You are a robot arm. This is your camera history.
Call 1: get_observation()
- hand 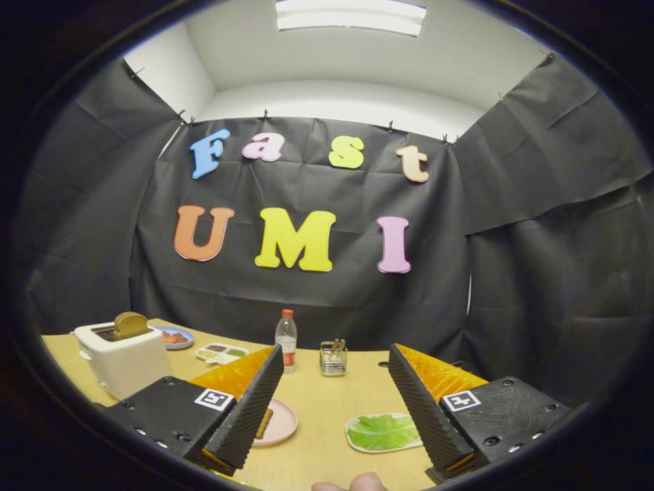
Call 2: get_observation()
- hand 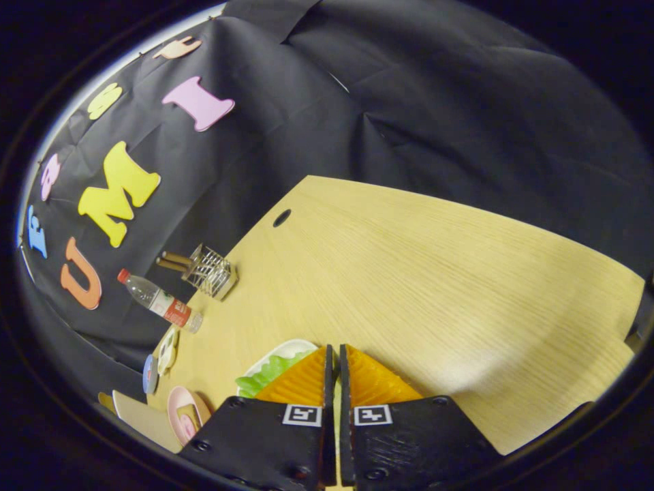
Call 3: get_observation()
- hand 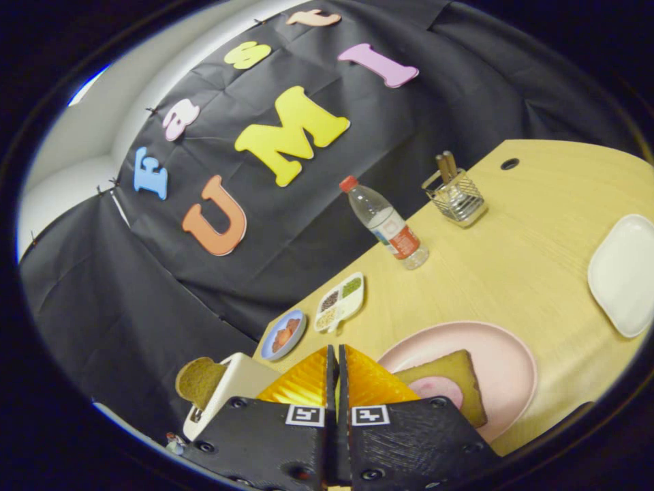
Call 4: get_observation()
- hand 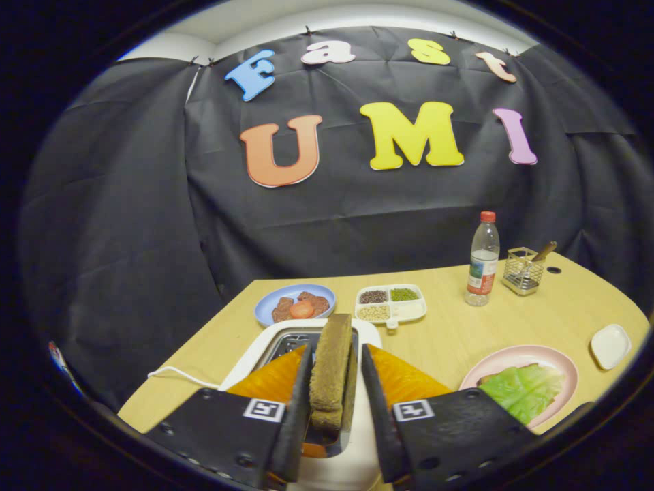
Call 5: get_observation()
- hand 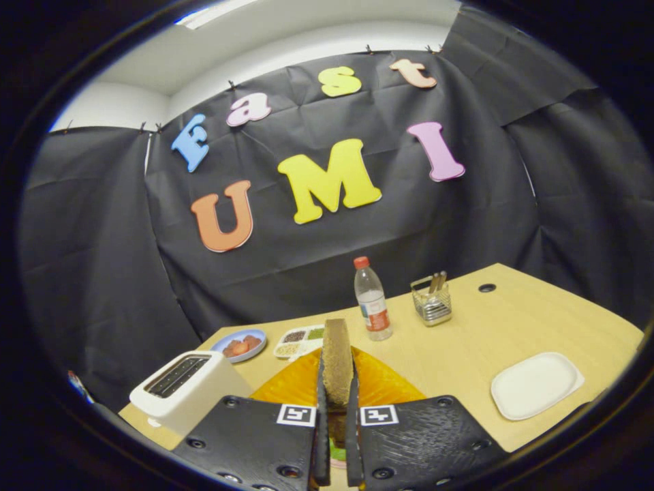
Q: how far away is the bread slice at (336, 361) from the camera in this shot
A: Close to 10.7 cm.
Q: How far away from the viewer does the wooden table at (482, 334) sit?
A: I'd estimate 33.6 cm.
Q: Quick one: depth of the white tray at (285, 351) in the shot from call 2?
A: Maybe 18.9 cm.
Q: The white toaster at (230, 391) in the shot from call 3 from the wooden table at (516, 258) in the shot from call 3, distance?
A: Looks like 43.0 cm.
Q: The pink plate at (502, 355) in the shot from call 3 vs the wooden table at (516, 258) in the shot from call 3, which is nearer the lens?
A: Closer: the pink plate
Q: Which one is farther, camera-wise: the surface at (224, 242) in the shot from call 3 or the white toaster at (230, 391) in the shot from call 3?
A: It would be the surface at (224, 242) in the shot from call 3.
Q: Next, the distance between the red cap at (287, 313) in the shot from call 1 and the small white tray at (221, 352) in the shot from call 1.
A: Just about 31.6 cm.
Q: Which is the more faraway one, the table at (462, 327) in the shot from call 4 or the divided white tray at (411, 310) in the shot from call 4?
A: The divided white tray, I'd say.
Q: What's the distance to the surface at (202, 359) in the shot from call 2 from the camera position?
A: It's about 31.5 cm away.
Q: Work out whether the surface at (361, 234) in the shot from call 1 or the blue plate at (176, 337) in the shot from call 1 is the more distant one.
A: My answer is the surface at (361, 234) in the shot from call 1.
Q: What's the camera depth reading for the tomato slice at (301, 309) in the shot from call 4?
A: Somewhere near 49.1 cm.
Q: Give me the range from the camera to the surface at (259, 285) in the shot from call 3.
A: The camera is 90.2 cm from the surface at (259, 285) in the shot from call 3.
